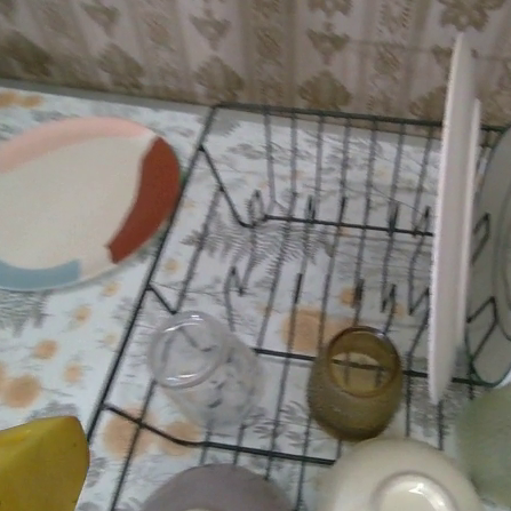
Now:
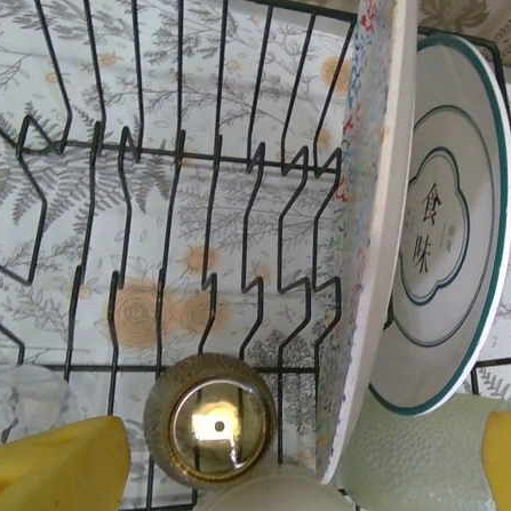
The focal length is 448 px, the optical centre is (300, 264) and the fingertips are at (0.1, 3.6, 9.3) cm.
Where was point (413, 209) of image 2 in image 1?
[509, 242]
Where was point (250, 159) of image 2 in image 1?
[388, 228]
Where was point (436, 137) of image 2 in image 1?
out of view
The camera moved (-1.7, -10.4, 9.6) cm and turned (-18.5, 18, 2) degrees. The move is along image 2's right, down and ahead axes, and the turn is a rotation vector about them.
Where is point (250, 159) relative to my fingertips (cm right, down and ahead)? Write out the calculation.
Match in image 1: (388, 228)
Lens distortion: small
Without the rotation = (388, 228) rotated by (18.5, -18, -2) degrees = (242, 72)
Disparity in y = 72 - 159 = -87 px
Pixels from centre = 72 - 264 = -192 px
Depth = (focal length * move down - pixels from centre * move ahead) / disparity = (448 * (-10.4) - (-192) * 9.6) / (-87) = (-4659.2 - (-1843.2)) / (-87) = -2816 / (-87) = 32.4 cm
Right of the camera = (x - centre x) * depth / focal length = (250 - 300) * 32.4 / 448 = -3.6 cm
Down from the camera = (y - centre y) * depth / focal length = (159 - 264) * 32.4 / 448 = -7.6 cm
From the fingertips = (right, down, depth) - fingertips = (-3.6, -7.6, 32.4) - (0.1, 3.6, 9.3) = (-3.7, -11.2, 23.1) cm
Between the fingers? no
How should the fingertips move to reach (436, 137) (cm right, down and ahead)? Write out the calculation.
Match in image 1: out of view, so can't triangulate
Estimated depth ≈ 24.7 cm
Right of the camera = (x - centre x) * depth / focal length = (436 - 300) * 24.7 / 448 = 7.5 cm
Down from the camera = (y - centre y) * depth / focal length = (137 - 264) * 24.7 / 448 = -7.0 cm
From the fingertips = (right, down, depth) - fingertips = (7.5, -7.0, 24.7) - (0.1, 3.6, 9.3) = (7.4, -10.6, 15.4) cm
Between the fingers? no
